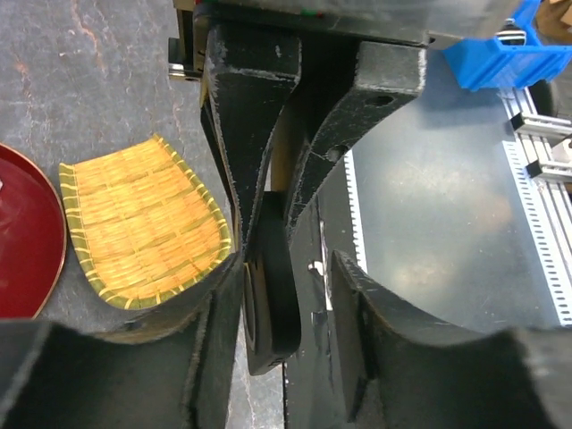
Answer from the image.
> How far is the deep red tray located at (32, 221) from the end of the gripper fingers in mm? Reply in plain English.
Looks like 407 millimeters.
